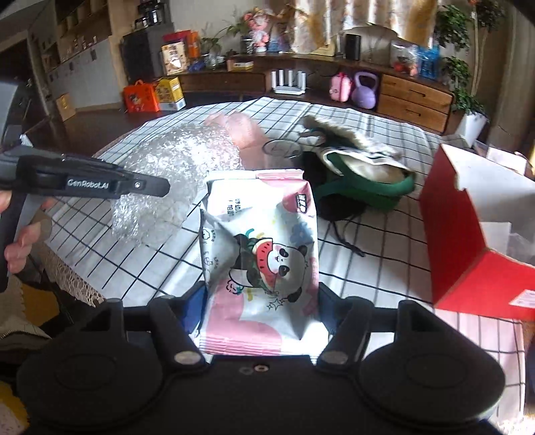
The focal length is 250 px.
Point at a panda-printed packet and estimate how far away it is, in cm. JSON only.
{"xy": [259, 228], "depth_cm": 16.7}
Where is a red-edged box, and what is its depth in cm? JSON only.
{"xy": [457, 221], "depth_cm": 20.5}
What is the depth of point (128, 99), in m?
2.07
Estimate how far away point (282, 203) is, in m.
0.18
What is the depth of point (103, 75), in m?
2.12
